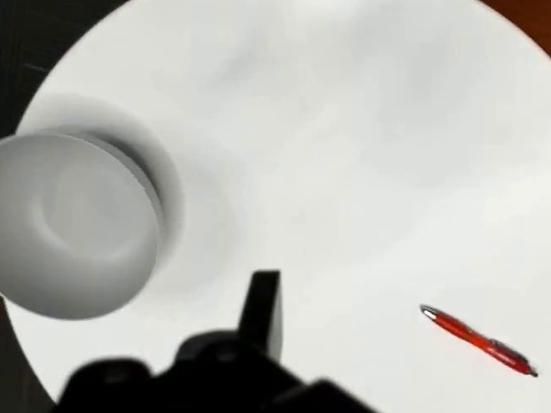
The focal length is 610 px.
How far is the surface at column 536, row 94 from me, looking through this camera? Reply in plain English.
The camera sees the surface at column 536, row 94 at a depth of 0.509 meters.

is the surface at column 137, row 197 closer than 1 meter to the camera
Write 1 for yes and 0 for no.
1

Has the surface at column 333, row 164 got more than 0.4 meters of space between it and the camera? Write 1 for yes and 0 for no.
1

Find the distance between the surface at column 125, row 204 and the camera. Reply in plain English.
From the look of it, the surface at column 125, row 204 is 0.589 meters from the camera.

